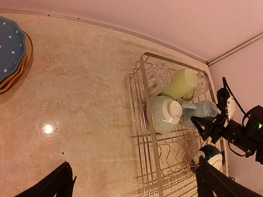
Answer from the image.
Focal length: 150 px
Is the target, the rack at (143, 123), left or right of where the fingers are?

right

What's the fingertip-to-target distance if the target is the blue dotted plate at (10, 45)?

33.6 cm

